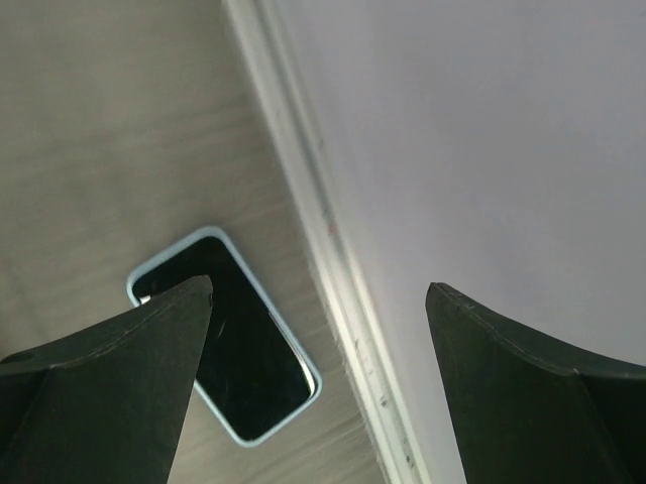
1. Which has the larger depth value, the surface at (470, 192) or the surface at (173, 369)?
It's the surface at (470, 192).
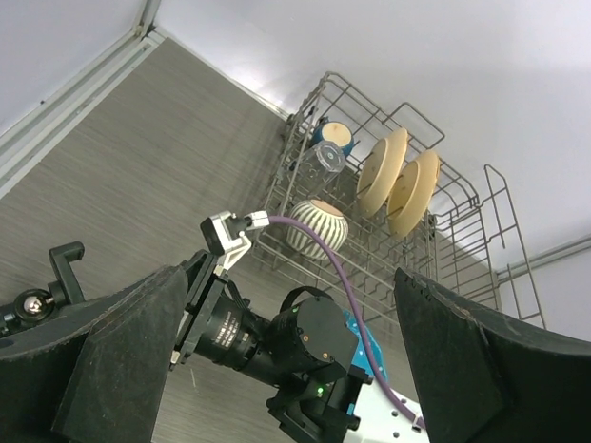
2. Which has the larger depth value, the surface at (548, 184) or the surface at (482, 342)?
It's the surface at (548, 184).
